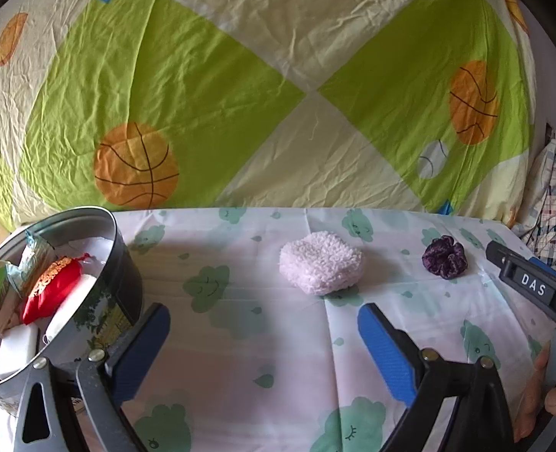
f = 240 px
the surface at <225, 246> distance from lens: 0.27 meters.
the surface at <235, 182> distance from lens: 0.33 meters.
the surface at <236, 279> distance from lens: 0.23 meters.
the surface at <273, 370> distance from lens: 0.14 meters.
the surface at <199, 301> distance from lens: 0.20 meters.
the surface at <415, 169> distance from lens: 0.32 meters.
